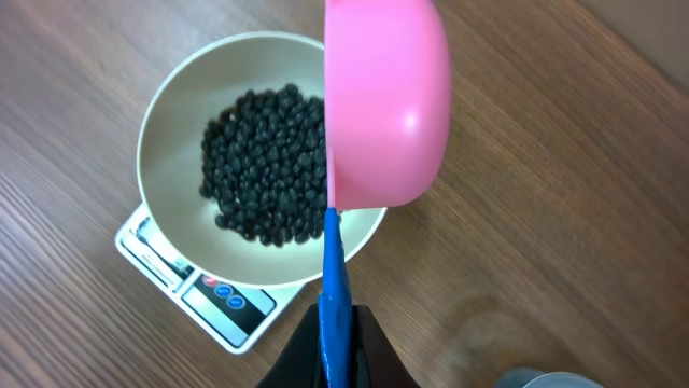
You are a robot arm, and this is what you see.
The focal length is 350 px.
- At what distance from the camera does the spot at column 279, row 246 appear, in cm? Leave out the unit.
= 27.9
- From where this photo was taken, how far away is the spot at column 229, row 118, in cm? Leave out the unit.
= 27.6
- I need the actual distance from the spot at column 270, row 17 to the spot at column 529, row 352, not the on-screen one. Give it in cm. Leave out the unit.
= 40.3
- What's the camera depth reading for the spot at column 529, row 352, in cm? Leave out the unit.
= 32.2
- Calculate the distance from the spot at column 638, row 120 to the spot at column 645, row 372. Give it in cm. Leave out the unit.
= 23.9
- How far does the camera sit from the spot at column 406, row 341, in cm? Leave out the unit.
= 32.0
- Where along the depth axis is the spot at column 638, row 120, counting from the camera, in cm? Leave out the unit.
= 34.0
- Find the depth of the spot at column 270, row 17. Give it in cm. Leave out the unit.
= 34.0
